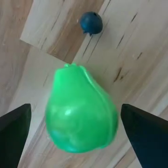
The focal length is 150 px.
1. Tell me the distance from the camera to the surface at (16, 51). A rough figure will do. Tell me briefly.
Approximately 113 mm.
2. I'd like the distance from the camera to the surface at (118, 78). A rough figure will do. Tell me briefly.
About 126 mm from the camera.
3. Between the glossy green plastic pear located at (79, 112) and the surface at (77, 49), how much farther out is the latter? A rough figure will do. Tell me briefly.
23 mm behind.
